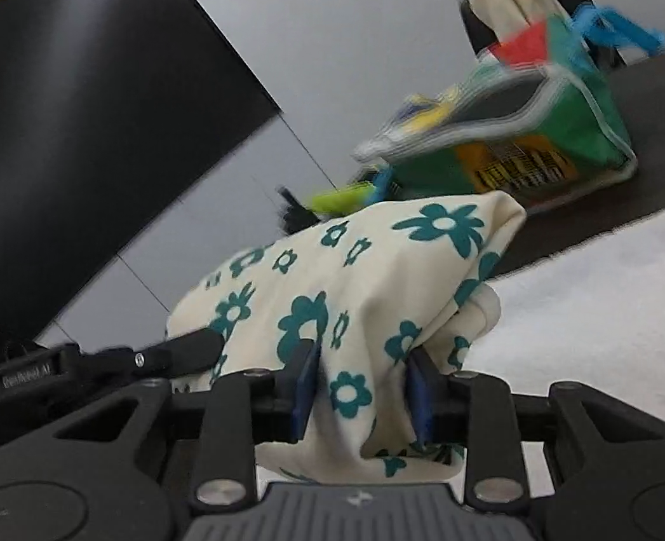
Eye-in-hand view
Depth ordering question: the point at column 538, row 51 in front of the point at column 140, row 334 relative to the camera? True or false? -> True.
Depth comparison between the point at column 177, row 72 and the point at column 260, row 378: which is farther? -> point at column 177, row 72
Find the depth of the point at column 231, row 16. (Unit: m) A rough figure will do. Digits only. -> 2.5
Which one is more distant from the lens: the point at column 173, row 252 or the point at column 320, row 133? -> point at column 320, row 133
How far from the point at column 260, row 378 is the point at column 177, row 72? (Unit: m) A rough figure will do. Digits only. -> 2.5
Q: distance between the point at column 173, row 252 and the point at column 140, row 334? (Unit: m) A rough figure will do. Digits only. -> 0.4
